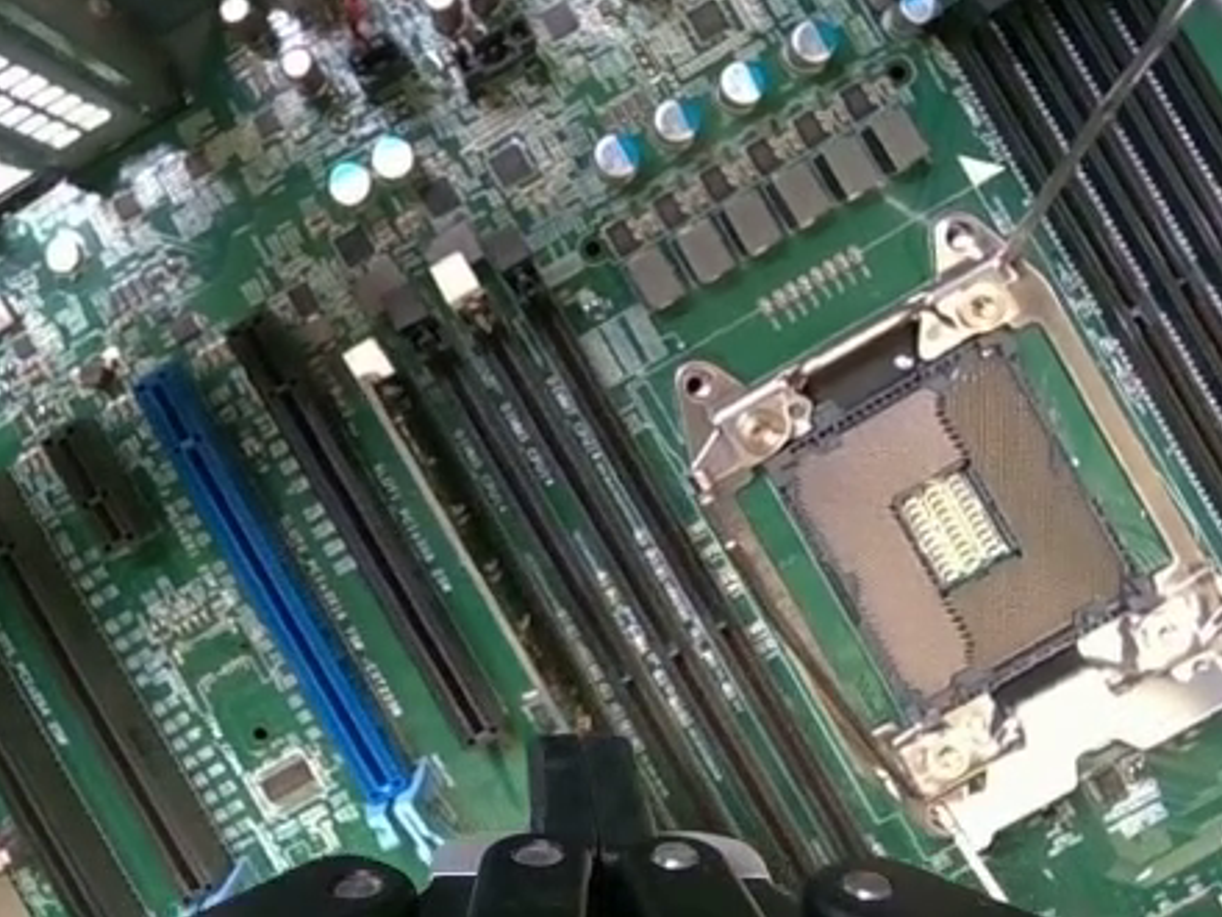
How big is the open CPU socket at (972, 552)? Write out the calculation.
Physical size: about 8.7 cm
Edge pixels: (847, 341), (1093, 757)
Size in the image = sqrt((1093 - 847)^2 + (757 - 341)^2) = 483 px
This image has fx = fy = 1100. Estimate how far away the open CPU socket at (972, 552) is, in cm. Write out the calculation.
Depth = focal length * physical size / size in the image = 1100 * 8.7 / 483 = 19.8 cm
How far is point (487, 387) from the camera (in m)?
0.21
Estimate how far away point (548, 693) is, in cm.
20.6
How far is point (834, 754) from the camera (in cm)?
20.8
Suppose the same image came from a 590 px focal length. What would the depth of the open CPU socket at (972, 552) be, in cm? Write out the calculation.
Depth = focal length * physical size / size in the image = 590 * 8.7 / 483 = 10.6 cm
